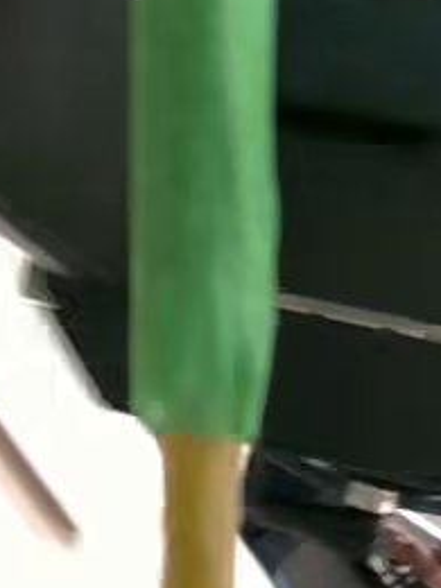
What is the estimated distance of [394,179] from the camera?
0.099m

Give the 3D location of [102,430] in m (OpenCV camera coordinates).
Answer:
(-0.111, 0.129, 0.836)

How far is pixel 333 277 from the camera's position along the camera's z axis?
0.104 metres

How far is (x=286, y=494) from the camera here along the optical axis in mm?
219

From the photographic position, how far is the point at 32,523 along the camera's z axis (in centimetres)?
60.5

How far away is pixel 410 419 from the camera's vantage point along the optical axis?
4.43 inches

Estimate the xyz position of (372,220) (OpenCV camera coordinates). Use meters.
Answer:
(0.017, -0.008, 0.101)

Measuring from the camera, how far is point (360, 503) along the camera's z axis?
0.206 m

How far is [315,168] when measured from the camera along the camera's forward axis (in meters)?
0.100

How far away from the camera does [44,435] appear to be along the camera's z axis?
0.707 meters

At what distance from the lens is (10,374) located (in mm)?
730
